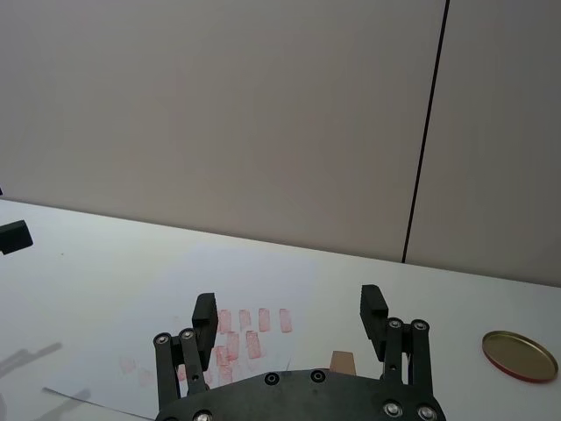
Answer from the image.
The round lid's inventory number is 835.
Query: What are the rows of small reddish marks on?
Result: A sheet of white paper
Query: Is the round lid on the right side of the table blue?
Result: No, the round lid is gold-coloured with a reddish rim.
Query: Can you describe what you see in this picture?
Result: My black gripper is open over a white table with a sheet of paper bearing reddish rectangular marks, a small brown block and a round gold lid, with a plain pale wall behind.
Query: Please determine whether the stamp at pixel column 342, row 360 is closer to the camera than the spot at pixel column 444, row 164. (Y/N)
Result: Y
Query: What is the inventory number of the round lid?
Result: The round lid's inventory number is 835.
